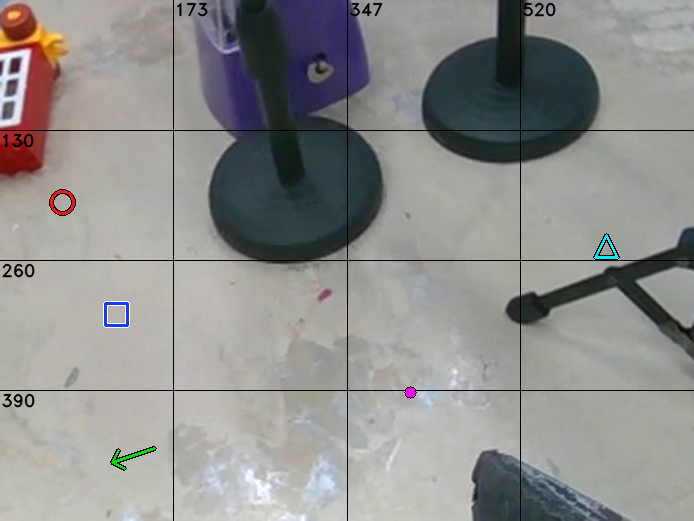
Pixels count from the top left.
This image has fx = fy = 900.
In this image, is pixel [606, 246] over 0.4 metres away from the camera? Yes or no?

Yes.

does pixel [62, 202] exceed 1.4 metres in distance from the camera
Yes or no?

No.

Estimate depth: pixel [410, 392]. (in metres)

0.482 metres.

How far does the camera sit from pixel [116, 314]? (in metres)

0.543 metres.

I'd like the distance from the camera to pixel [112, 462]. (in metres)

0.473 metres.

